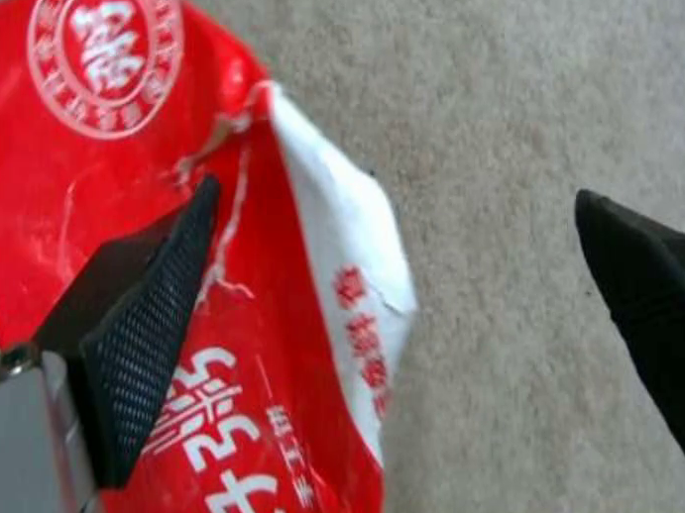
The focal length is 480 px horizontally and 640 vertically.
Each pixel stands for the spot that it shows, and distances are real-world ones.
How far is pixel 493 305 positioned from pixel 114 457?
0.628 feet

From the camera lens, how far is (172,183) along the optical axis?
13.4cm

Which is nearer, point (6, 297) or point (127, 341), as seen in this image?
point (127, 341)

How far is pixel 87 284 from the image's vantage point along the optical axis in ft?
0.299

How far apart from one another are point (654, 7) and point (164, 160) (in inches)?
16.69

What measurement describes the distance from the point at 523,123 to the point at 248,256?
0.656ft

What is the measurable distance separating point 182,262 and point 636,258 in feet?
0.321

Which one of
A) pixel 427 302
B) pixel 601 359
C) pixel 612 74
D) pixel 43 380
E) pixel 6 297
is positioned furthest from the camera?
pixel 612 74

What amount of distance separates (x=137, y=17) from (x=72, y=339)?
0.255 ft

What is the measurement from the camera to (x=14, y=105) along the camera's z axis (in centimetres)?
12.8

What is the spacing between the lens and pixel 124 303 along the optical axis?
8.6 cm

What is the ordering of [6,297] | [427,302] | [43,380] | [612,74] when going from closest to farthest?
[43,380] → [6,297] → [427,302] → [612,74]

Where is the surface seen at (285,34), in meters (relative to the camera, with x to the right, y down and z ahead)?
(-0.025, -0.072, 0.204)

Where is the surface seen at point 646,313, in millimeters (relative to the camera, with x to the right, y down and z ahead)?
(62, 9, 96)

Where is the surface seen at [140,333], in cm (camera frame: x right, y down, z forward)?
(-3.7, 1.1, 9.1)

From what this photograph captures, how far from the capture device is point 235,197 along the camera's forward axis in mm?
134

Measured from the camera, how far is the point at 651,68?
14.30 inches

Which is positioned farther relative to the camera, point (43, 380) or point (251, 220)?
point (251, 220)

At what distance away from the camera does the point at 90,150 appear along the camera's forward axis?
13.1 cm

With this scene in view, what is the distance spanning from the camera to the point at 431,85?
9.56 inches

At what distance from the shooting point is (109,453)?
8.3 cm

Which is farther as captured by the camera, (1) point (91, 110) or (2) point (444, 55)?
(2) point (444, 55)
